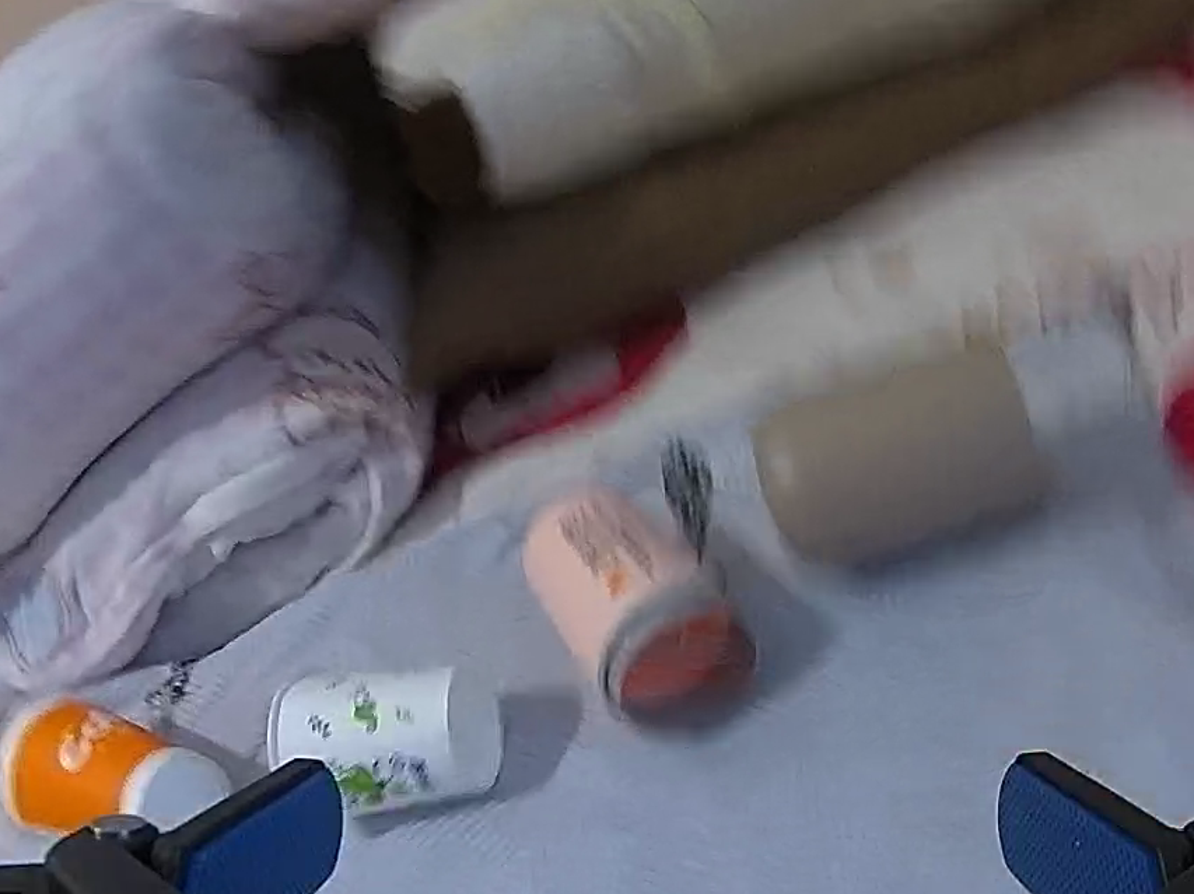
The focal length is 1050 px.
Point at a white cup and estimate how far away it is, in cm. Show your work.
Pixel: (402, 738)
Edge pixels: (379, 673), (390, 810)
Apparent size = √((390 - 379)² + (810 - 673)²) = 137 px
True size ≈ 5.5 cm
Distance = focal length · true size / apparent size = 1050 · 5.5 / 137 = 42.2 cm
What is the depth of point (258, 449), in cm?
53.5
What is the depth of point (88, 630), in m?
0.566
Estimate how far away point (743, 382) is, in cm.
57.9
